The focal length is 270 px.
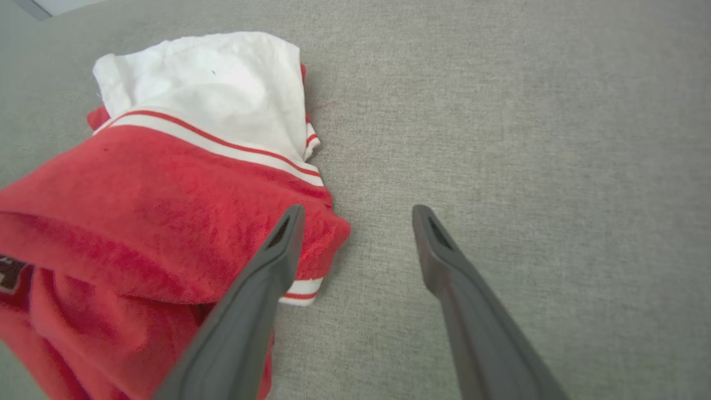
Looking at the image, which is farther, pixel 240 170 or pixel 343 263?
pixel 343 263

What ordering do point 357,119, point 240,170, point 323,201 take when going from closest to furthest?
point 240,170 → point 323,201 → point 357,119

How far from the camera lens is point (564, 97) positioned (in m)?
0.17

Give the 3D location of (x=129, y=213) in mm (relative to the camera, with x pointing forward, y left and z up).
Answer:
(97, 82, -6)

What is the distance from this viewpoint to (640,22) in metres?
0.19

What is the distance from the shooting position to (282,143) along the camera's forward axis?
0.526 ft

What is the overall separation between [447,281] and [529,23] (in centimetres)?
22.6

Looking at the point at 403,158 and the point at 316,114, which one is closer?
the point at 403,158

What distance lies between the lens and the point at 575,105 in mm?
166

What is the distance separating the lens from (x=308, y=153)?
17.7 centimetres

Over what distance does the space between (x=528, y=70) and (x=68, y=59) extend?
0.50 meters

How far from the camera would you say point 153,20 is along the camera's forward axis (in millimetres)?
305

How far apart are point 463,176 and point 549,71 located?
100 millimetres

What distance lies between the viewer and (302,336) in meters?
0.15

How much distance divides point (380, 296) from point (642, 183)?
160 mm

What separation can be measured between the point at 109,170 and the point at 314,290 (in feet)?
0.33

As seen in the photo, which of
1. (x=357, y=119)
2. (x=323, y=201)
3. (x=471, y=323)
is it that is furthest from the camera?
(x=357, y=119)

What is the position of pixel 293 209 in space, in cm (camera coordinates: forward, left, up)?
(9.9, 2.2, -0.4)

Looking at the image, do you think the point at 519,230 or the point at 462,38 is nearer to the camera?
the point at 519,230

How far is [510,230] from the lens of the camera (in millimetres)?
147

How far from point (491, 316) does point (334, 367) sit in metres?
0.11

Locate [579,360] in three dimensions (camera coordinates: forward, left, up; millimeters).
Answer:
(125, -109, -79)

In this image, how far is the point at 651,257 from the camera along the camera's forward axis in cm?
13.1
